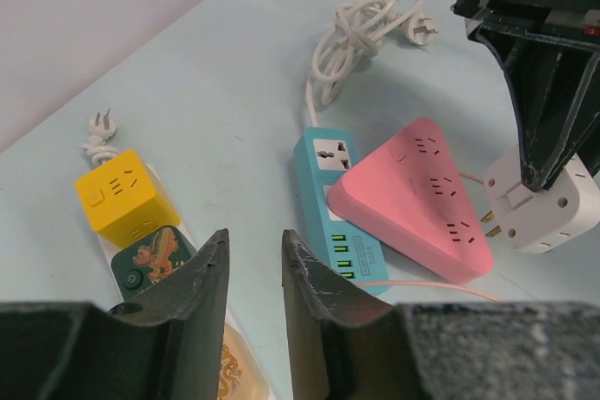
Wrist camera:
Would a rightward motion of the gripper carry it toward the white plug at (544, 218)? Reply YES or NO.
YES.
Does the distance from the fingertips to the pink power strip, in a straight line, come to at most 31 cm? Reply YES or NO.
YES.
